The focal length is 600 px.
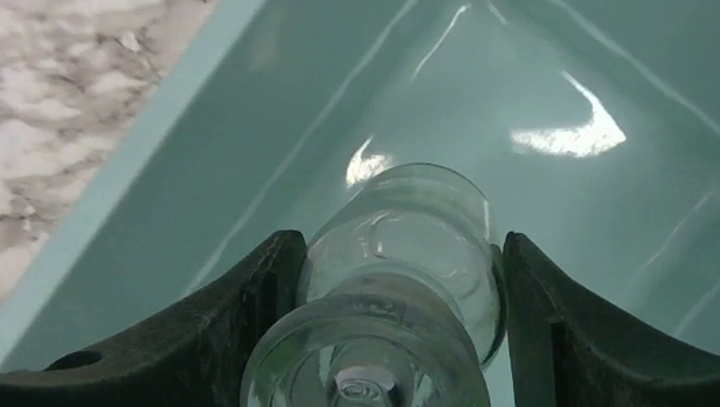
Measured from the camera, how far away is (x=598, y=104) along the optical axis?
0.906ft

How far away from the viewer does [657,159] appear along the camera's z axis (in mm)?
273

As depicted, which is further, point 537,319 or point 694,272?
point 694,272

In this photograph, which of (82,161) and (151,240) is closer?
(151,240)

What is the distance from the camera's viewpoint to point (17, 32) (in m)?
0.34

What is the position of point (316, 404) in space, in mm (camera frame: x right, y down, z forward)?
(-7, 32, 99)

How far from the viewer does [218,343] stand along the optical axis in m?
0.09

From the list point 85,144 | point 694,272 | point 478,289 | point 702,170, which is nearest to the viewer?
point 478,289

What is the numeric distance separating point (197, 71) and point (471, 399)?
0.12m

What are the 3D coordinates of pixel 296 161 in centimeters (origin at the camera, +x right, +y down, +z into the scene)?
(-3.0, -2.1, 29.5)

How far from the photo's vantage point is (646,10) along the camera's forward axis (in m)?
0.19

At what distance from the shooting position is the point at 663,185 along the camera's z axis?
0.898ft

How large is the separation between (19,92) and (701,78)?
1.125 feet

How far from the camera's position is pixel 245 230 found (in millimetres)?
302

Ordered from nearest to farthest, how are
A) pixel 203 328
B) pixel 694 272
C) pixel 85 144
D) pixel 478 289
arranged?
pixel 203 328 < pixel 478 289 < pixel 694 272 < pixel 85 144

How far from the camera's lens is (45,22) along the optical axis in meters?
0.34

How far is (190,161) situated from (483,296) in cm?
11.8

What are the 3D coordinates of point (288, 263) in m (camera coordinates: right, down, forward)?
(-0.015, 0.013, 0.131)

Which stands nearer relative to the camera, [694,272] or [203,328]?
[203,328]

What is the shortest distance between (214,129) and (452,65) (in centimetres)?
13.6

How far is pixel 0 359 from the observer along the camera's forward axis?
19.1cm

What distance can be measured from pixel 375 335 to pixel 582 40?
0.689ft

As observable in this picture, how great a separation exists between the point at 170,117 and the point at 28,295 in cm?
6.8
